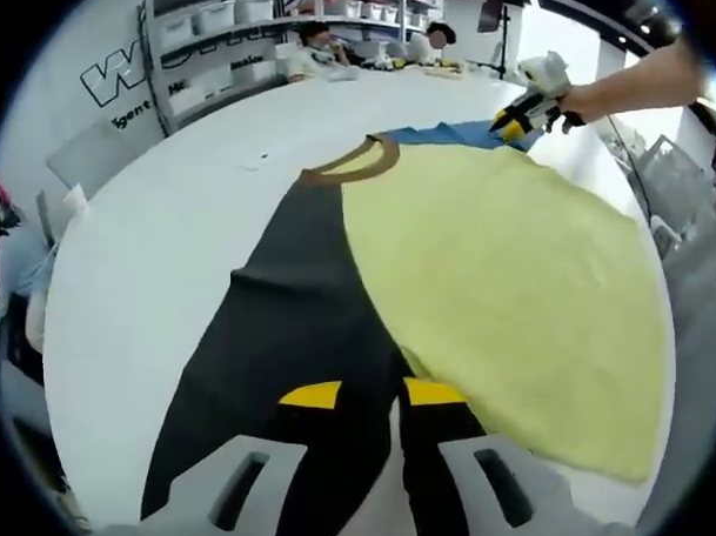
From the viewpoint of this photo, the wide white counter at pixel x=162, y=234 is 0.218 m away.
The straight-line distance between the wide white counter at pixel x=162, y=234 and the garment at pixel x=503, y=292 is 0.335 m.
The distance between the lens and the garment at pixel x=503, y=292 is 0.152 m.
Of the point at x=272, y=343 and the brown neckband at pixel x=356, y=166, the one farther from the camera is the brown neckband at pixel x=356, y=166.
Of the point at x=314, y=71 and the point at x=380, y=71, the one in front from the camera's view is the point at x=380, y=71.
From the camera's viewpoint, the farther of the point at x=194, y=413 and the point at x=435, y=101 is the point at x=435, y=101.
The brown neckband at pixel x=356, y=166 lies at a distance from the point at x=435, y=101 of about 0.405 m.
